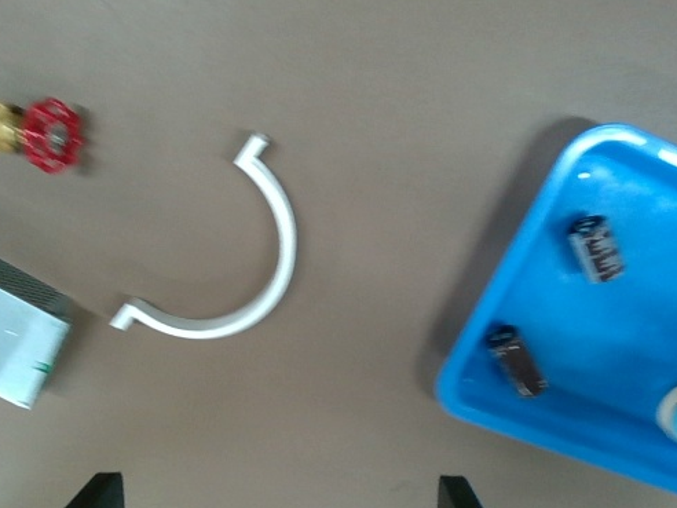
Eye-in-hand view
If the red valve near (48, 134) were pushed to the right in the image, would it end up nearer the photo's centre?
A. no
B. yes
B.
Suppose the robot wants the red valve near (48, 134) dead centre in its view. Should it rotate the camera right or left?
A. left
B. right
A.
